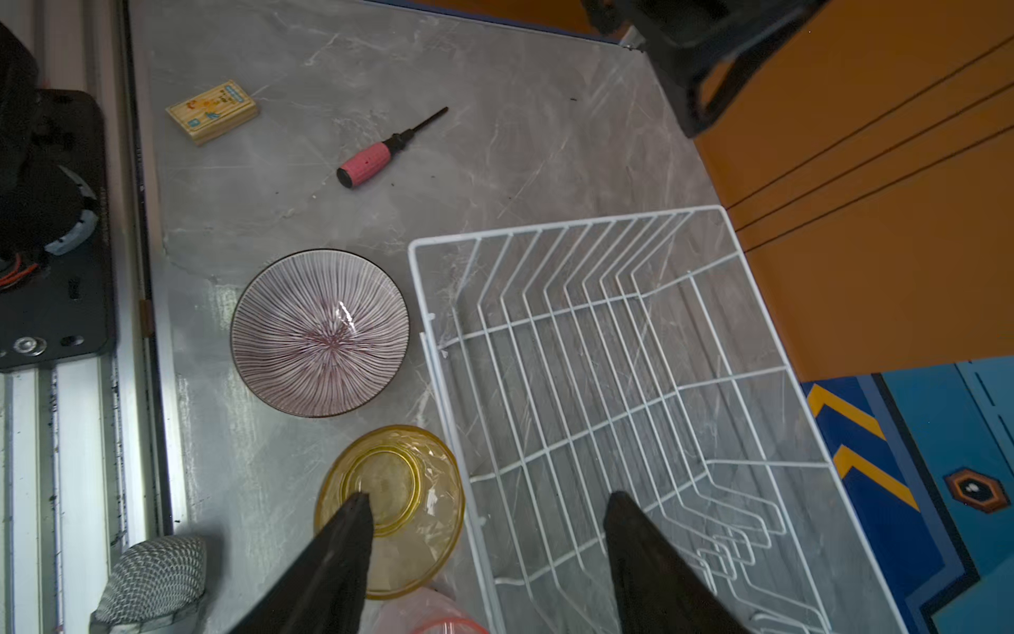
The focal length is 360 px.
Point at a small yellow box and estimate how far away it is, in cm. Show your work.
Position in the image: (219, 109)
Edge pixels: (182, 127), (246, 94)
Size in pixels = √((246 - 182)² + (127 - 94)²) = 72 px
True size ≈ 5.9 cm
Depth = focal length · true size / size in pixels = 360 · 5.9 / 72 = 29.5 cm
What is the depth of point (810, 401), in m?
0.536
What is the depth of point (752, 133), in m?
0.545
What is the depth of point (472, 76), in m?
0.451
